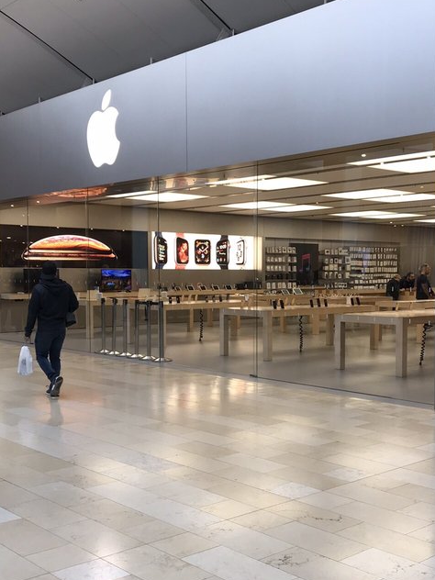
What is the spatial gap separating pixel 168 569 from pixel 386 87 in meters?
6.15

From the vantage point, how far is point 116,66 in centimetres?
1493

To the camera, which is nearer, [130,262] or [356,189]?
[356,189]

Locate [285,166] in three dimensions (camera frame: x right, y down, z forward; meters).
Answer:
(0.91, -1.64, 9.84)

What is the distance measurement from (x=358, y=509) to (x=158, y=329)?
798 cm

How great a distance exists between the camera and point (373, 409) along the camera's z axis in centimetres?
815

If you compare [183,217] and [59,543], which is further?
[183,217]

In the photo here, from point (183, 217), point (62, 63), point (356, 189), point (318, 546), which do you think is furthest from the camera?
point (62, 63)

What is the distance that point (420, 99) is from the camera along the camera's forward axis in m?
7.88

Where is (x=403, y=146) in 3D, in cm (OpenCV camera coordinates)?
(211, -163, 837)

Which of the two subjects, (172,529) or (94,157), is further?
(94,157)

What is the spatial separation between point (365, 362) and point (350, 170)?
2.41 metres

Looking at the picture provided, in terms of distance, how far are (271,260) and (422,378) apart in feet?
8.93

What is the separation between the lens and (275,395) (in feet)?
30.2

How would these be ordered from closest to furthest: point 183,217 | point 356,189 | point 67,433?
1. point 67,433
2. point 356,189
3. point 183,217

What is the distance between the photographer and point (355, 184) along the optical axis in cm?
907

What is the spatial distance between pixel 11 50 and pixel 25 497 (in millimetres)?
12786

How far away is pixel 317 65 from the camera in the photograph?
8.99 metres

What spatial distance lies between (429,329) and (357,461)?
279cm

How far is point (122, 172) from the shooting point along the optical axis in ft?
40.2

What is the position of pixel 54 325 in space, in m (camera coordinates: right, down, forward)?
(-2.04, 0.45, 9.25)

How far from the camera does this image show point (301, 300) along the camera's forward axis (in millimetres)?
9711

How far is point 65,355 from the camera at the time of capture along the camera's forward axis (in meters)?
13.7
